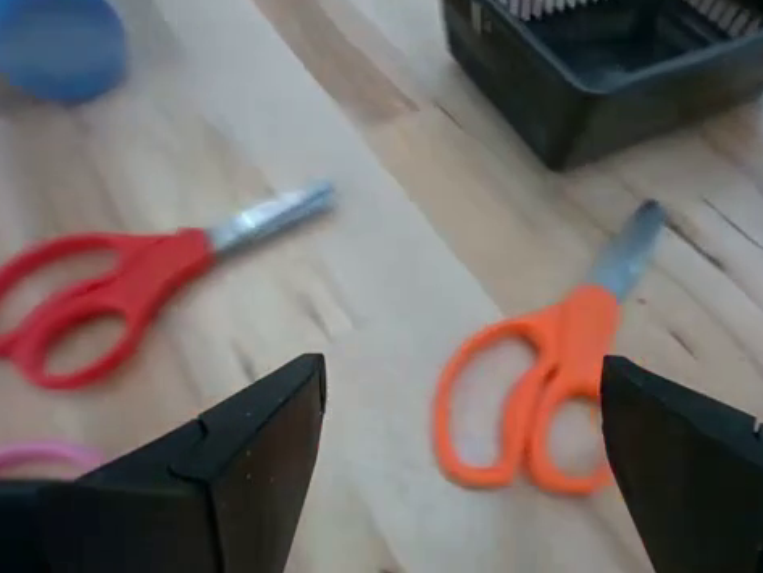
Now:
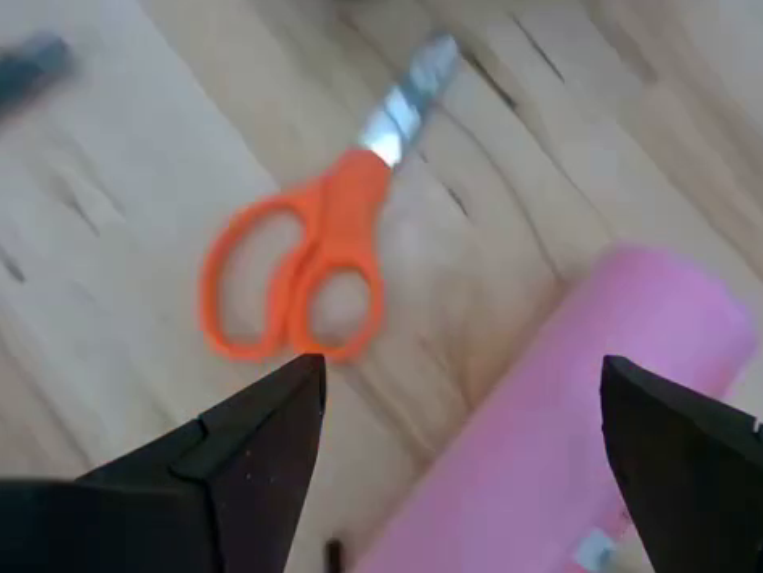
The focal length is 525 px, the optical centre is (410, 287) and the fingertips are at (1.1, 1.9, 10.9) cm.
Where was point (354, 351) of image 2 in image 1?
[592, 482]
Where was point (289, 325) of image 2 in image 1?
[531, 449]
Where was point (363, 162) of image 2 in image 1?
[594, 294]
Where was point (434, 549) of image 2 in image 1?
out of view
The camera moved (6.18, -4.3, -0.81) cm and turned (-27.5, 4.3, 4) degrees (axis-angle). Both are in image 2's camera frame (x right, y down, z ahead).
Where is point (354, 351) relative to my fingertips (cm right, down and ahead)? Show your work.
In image 1: (592, 482)
Lens distortion: small
Without the rotation = (592, 482) rotated by (27.5, -4.3, -4) degrees = (544, 209)
Parallax in x = 544 - 354 = 190 px
Pixels from centre = 544 - 410 = 134 px
Depth = (focal length × move right - pixels from centre × move ahead) / parallax = (525 × 6.18 - 134 × (-0.81)) / 190 = (3244.5 - (-108.54)) / 190 = 3353.04 / 190 = 17.6 cm
Right of the camera = (x - centre x) × depth / focal length = (354 - 410) × 17.6 / 525 = -1.9 cm
Down from the camera = (y - centre y) × depth / focal length = (351 - 287) × 17.6 / 525 = 2.1 cm
From the fingertips = (right, down, depth) - fingertips = (-1.9, 2.1, 17.6) - (1.1, 1.9, 10.9) = (-3.0, 0.2, 6.7) cm
Would closing now pinch that exact spot? no
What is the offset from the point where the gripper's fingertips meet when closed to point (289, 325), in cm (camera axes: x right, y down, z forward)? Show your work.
In image 1: (531, 449)
Lens distortion: small
Without the rotation = (531, 449) rotated by (27.5, -4.3, -4) degrees = (489, 184)
Parallax in x = 489 - 289 = 200 px
Pixels from centre = 489 - 410 = 79 px
Depth = (focal length × move right - pixels from centre × move ahead) / parallax = (525 × 6.18 - 79 × (-0.81)) / 200 = (3244.5 - (-63.99)) / 200 = 3308.49 / 200 = 16.5 cm
Right of the camera = (x - centre x) × depth / focal length = (289 - 410) × 16.5 / 525 = -3.8 cm
Down from the camera = (y - centre y) × depth / focal length = (325 - 287) × 16.5 / 525 = 1.2 cm
From the fingertips = (right, down, depth) - fingertips = (-3.8, 1.2, 16.5) - (1.1, 1.9, 10.9) = (-4.9, -0.7, 5.6) cm
Would closing now pinch that exact spot? no
